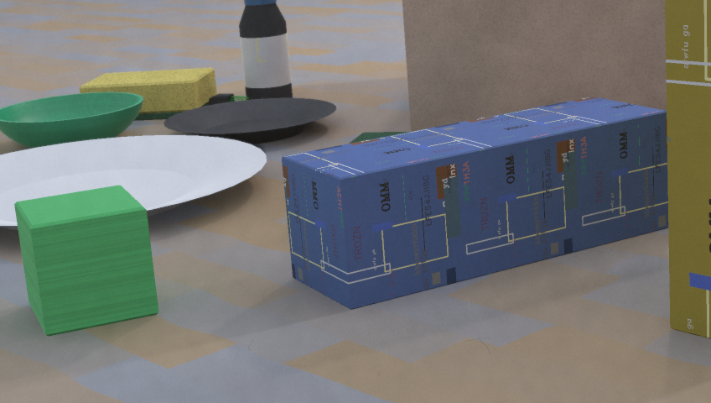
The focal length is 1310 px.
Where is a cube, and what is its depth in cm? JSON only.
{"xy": [86, 259], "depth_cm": 64.3}
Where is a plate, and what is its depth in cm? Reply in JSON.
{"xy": [251, 119], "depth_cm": 112.6}
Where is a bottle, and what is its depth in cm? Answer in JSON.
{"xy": [265, 50], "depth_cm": 120.3}
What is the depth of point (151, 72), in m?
1.231
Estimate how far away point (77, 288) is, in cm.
64.4
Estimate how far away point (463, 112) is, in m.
0.907
